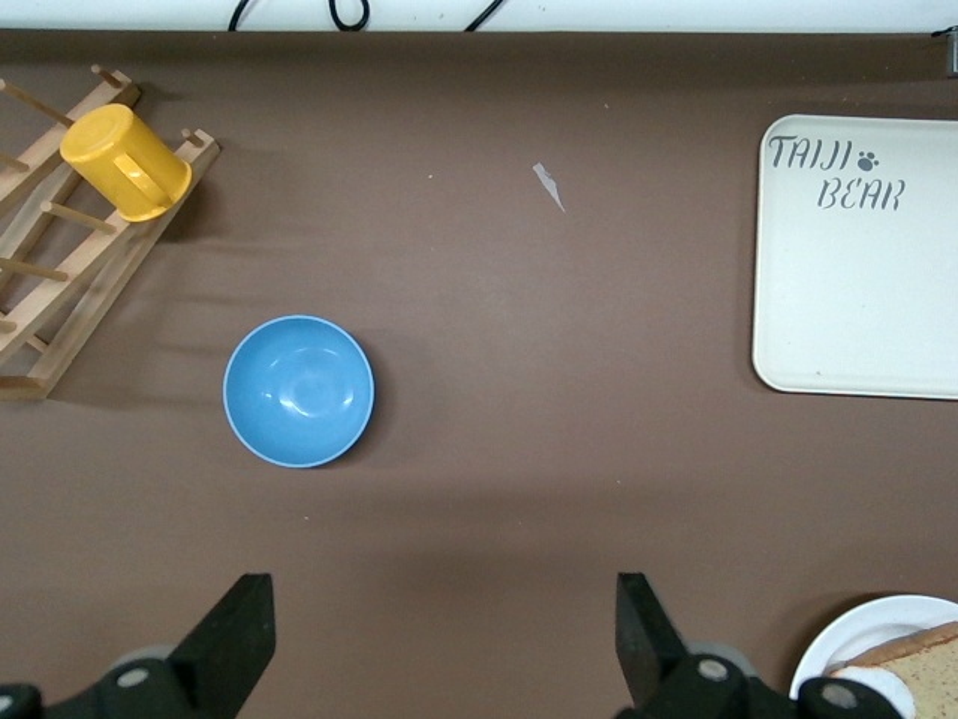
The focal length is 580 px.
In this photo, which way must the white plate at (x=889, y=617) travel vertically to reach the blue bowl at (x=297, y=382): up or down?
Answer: Up.
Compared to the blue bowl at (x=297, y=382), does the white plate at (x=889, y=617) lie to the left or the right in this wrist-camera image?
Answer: Right.
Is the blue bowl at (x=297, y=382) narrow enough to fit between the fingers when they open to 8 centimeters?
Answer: No.
